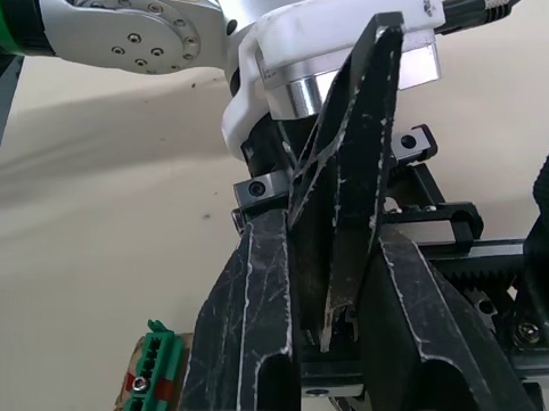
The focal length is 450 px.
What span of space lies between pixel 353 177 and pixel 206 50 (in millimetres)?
144

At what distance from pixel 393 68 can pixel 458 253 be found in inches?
2.62

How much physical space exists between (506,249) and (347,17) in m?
0.07

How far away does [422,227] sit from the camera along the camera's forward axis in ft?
0.38

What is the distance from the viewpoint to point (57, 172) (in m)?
0.24

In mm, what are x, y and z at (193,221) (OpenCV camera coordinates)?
(-37, 7, 210)

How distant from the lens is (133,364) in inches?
5.92

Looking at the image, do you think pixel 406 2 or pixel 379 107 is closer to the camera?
pixel 379 107

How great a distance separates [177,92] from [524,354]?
22.4cm

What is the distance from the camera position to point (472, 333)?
62mm

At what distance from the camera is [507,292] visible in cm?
11.0

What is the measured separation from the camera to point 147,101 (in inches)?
10.41

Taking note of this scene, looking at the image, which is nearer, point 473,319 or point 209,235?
point 473,319

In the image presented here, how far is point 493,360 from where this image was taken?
6.0cm

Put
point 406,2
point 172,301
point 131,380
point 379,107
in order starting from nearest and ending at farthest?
1. point 379,107
2. point 406,2
3. point 131,380
4. point 172,301

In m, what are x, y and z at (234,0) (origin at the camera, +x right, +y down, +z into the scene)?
(-0.015, -0.078, 0.168)

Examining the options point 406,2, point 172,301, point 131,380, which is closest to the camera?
point 406,2

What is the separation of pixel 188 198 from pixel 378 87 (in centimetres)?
16.6

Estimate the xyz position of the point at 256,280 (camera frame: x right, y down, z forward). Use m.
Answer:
(-0.002, 0.011, 0.067)

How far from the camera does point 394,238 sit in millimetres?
81

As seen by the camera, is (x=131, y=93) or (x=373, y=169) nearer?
(x=373, y=169)

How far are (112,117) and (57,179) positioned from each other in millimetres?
48

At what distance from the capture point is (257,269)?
2.73 inches
